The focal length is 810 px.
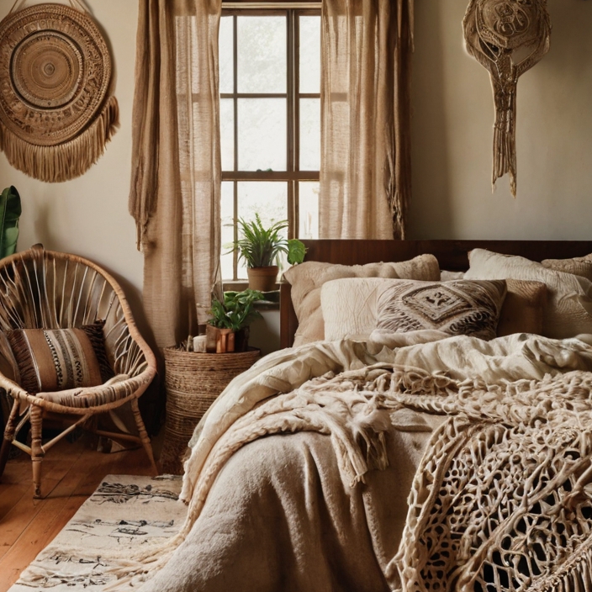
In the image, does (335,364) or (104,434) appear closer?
(335,364)

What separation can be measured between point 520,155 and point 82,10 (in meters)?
2.30

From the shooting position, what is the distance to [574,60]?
13.3ft

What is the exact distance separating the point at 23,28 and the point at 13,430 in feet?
6.66

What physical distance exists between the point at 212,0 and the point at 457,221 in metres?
1.62

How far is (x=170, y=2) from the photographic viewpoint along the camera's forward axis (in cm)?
395

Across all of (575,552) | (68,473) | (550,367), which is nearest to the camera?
(575,552)

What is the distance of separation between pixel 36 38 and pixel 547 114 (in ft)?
8.45

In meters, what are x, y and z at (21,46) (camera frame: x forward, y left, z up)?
(4.03, 1.38, 1.25)

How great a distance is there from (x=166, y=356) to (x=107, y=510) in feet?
3.08

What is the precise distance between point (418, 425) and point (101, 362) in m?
2.13

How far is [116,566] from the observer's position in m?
2.40

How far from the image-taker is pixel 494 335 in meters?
3.06

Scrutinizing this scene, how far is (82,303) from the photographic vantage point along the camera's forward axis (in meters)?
4.08

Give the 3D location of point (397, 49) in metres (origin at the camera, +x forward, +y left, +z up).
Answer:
(3.92, -0.49, 1.19)

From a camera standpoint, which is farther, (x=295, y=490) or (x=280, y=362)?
(x=280, y=362)

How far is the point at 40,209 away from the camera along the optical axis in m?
4.08

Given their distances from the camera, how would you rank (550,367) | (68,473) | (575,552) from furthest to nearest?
(68,473)
(550,367)
(575,552)

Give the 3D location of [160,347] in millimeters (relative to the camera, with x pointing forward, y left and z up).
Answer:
(4022, 675, -257)

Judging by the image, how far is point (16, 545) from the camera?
8.71 ft

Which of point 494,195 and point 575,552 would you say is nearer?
point 575,552

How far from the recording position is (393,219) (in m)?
3.99

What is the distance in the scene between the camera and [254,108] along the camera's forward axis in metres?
4.10
